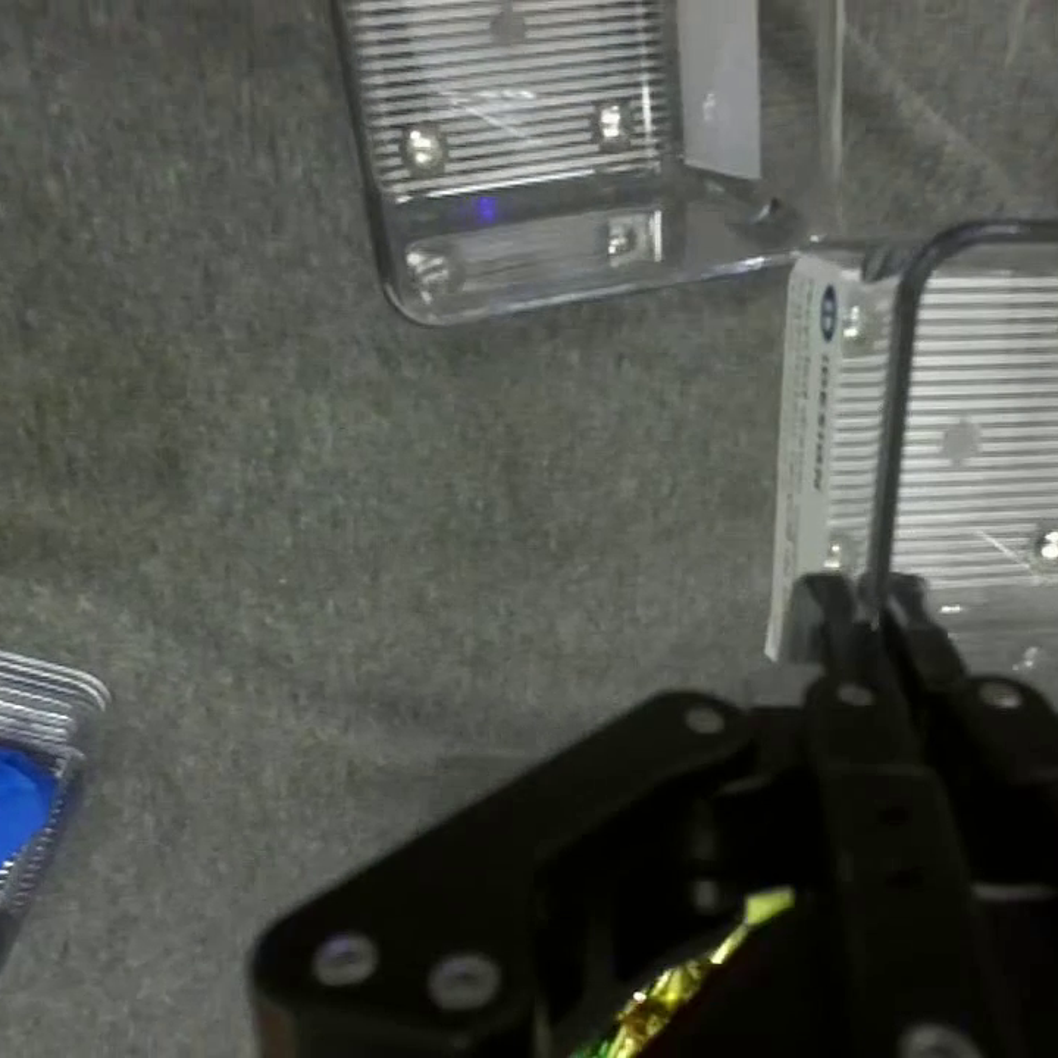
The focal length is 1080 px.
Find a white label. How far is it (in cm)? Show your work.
Pixel: (719, 83)
Edges: (681, 91), (759, 88)
Size in the image = √((759 − 681)² + (91 − 88)²) = 78 px
True size ≈ 2.3 cm
Depth = focal length × true size / size in the image = 1080 × 2.3 / 78 = 31.8 cm
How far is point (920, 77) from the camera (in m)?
0.317
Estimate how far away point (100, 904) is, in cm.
33.0
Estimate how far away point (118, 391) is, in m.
0.274
